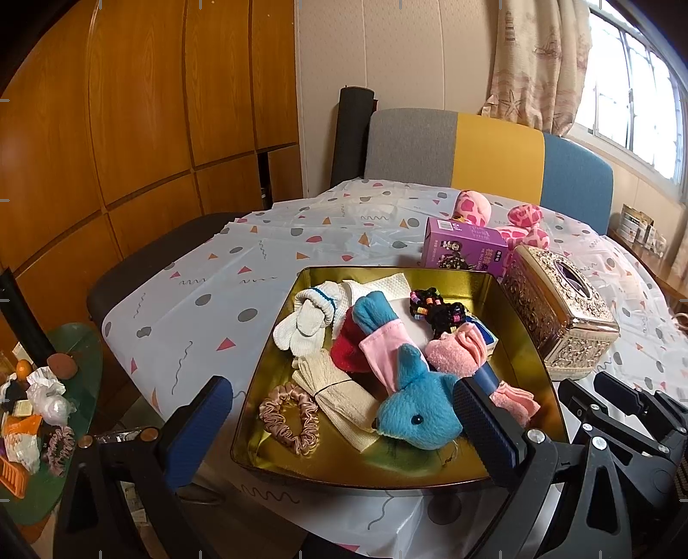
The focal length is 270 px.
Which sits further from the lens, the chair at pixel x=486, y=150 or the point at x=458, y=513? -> the chair at pixel x=486, y=150
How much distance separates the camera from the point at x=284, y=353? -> 28.4 cm
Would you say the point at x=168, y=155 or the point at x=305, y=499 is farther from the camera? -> the point at x=168, y=155
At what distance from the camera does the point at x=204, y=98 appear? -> 68.6 cm
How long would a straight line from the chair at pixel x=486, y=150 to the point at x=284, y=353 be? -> 103.4 cm
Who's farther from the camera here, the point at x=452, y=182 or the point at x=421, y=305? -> the point at x=452, y=182
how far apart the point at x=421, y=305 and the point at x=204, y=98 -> 106.9 cm
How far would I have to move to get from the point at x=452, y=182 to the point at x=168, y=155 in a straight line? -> 106.7 cm
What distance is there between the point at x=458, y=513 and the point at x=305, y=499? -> 13.4 cm
